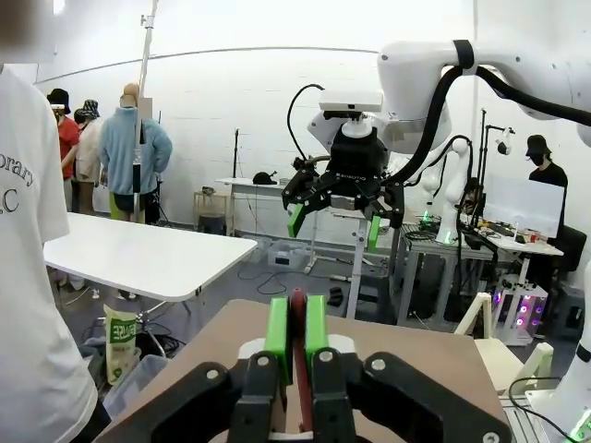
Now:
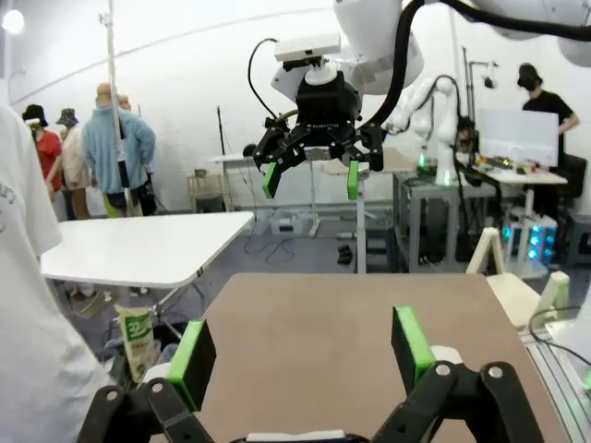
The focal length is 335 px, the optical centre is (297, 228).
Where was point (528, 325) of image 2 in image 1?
[508, 390]
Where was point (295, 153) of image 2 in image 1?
[321, 198]
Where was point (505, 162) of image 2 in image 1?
[507, 229]
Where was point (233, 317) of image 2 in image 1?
[227, 340]
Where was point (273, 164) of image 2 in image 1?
[300, 206]
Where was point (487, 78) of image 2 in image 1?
[501, 144]
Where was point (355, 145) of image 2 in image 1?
[379, 200]
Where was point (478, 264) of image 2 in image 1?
[467, 326]
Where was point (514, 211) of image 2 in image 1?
[508, 278]
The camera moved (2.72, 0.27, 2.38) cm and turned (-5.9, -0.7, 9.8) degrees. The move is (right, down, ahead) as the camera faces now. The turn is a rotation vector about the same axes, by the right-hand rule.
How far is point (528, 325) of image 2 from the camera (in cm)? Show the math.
Match in image 1: (508, 390)
Lens distortion: too large to triangulate
Depth ≈ 69.4 cm
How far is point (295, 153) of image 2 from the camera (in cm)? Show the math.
Match in image 1: (321, 198)
Lens distortion: small
Without the rotation = (321, 198) rotated by (5.9, 0.7, -9.8) degrees = (317, 159)
Parallax in x = 317 − 295 = 22 px
Pixels from centre = 317 − 297 = 20 px
Depth = (focal length × move right − pixels from centre × move ahead) ÷ parallax = (335 × 2.72 − 20 × 2.38) ÷ 22 = (911.2 − 47.6) ÷ 22 = 863.6 ÷ 22 = 39.3 cm
